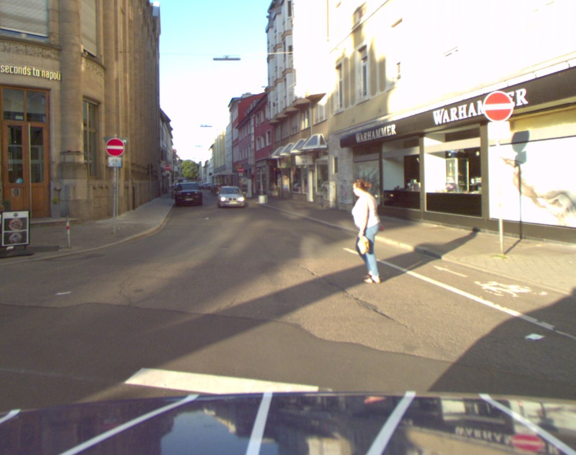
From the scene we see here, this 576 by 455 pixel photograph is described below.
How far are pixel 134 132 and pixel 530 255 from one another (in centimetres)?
2436

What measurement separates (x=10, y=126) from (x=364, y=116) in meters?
14.6

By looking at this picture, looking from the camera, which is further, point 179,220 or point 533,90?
point 179,220

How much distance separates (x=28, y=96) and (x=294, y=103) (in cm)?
1801

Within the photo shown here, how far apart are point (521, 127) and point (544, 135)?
1772 mm

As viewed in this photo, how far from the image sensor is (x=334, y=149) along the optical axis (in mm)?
23160

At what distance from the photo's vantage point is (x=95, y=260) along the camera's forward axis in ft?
33.5

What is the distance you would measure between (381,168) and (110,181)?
12.5 m

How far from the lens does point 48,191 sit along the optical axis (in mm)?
16167

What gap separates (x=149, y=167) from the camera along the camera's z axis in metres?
36.9

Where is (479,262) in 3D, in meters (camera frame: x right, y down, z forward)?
(3.91, 0.68, 9.06)

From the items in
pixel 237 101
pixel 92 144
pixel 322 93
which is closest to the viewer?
pixel 92 144

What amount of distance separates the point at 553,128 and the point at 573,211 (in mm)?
2334

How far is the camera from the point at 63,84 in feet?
52.2

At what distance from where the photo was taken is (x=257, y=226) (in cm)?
1623

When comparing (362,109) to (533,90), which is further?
(362,109)

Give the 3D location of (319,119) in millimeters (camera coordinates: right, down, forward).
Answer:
(1855, -6776, 25910)

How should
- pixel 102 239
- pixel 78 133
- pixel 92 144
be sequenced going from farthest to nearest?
pixel 92 144 → pixel 78 133 → pixel 102 239

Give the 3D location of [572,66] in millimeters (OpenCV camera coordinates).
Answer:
(5151, -2945, 7668)

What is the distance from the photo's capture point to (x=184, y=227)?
16675 mm

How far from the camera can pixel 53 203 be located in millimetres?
15454

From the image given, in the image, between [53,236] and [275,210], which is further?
[275,210]

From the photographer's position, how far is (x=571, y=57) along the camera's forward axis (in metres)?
8.72
